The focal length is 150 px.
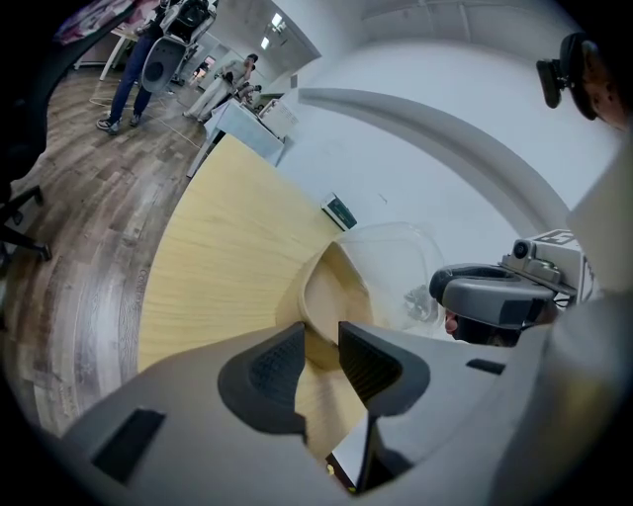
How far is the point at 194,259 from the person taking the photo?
3.88 inches

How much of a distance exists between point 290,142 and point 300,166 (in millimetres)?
526

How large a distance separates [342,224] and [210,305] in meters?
0.592

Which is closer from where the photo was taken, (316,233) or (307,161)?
(316,233)

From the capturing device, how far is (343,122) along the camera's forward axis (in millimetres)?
971

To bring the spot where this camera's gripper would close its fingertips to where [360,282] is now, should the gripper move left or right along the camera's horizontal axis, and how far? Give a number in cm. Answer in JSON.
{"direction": "right", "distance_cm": 6.6}

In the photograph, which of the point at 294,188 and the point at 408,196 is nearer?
the point at 294,188

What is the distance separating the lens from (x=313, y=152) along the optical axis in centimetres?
107.4

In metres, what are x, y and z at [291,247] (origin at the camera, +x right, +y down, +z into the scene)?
(-0.043, -0.005, 0.229)

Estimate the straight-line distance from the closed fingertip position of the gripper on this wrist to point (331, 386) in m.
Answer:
0.082

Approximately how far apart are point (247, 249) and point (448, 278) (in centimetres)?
18.7

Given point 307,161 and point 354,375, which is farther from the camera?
point 307,161

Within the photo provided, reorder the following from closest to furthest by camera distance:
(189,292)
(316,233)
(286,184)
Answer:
(189,292), (316,233), (286,184)

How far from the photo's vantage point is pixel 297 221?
310 mm

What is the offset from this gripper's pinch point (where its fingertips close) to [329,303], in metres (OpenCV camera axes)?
(0.009, 0.026, 0.104)

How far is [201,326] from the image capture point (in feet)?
0.252

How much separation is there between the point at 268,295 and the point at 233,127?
4.660ft

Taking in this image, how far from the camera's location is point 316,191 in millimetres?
928

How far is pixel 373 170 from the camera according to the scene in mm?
726

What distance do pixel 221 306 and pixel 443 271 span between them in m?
0.176

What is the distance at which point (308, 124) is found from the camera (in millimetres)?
1277

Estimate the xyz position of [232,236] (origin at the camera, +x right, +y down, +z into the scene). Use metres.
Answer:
(-0.092, -0.015, 0.146)

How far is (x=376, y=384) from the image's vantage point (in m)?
0.066

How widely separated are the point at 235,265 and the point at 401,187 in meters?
0.746

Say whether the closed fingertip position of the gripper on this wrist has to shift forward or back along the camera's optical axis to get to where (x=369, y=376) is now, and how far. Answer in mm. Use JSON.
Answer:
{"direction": "back", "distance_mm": 37}

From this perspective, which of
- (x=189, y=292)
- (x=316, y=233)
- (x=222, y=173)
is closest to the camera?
(x=189, y=292)

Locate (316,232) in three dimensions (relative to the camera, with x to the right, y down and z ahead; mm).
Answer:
(-7, -44, 360)
